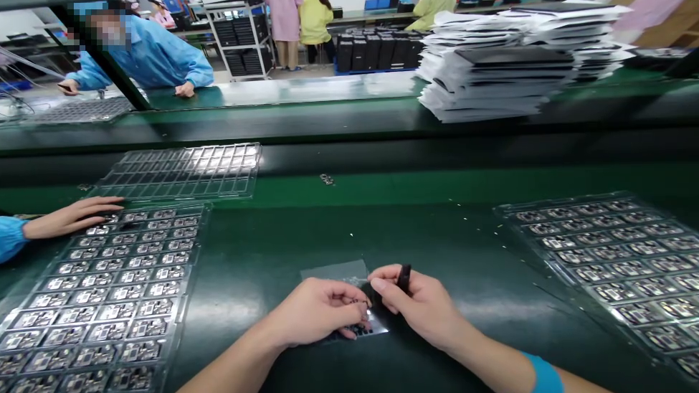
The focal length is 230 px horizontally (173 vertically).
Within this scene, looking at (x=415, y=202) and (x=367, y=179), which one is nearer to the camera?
(x=415, y=202)

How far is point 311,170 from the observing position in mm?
579

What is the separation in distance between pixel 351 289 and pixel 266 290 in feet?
0.459

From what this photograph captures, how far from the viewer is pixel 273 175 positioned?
550 mm

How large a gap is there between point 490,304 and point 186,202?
1.915 ft

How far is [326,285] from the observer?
29.2 centimetres

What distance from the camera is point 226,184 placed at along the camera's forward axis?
1.643ft

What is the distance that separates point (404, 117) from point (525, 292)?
0.767 m

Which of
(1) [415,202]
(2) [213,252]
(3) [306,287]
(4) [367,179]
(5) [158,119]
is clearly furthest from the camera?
(5) [158,119]

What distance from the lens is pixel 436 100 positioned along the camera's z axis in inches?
30.03

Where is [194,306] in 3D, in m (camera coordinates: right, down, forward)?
(-0.231, 0.219, 0.319)

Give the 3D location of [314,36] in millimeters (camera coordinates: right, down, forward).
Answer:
(-455, -2823, 2806)

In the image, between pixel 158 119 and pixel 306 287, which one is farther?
pixel 158 119

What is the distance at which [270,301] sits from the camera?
0.337 meters

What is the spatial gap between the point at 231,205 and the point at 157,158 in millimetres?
359

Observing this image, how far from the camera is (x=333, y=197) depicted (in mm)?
494

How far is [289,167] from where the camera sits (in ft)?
1.933

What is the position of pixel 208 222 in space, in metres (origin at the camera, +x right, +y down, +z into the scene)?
(-0.278, 0.071, 0.415)

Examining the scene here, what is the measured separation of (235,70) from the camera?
2.638m

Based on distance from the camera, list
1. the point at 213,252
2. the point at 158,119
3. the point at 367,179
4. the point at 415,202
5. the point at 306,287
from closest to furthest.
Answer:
1. the point at 306,287
2. the point at 213,252
3. the point at 415,202
4. the point at 367,179
5. the point at 158,119

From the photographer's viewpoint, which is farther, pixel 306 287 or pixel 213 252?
pixel 213 252

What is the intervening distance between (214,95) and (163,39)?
0.352 m

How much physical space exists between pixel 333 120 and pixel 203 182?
606 millimetres
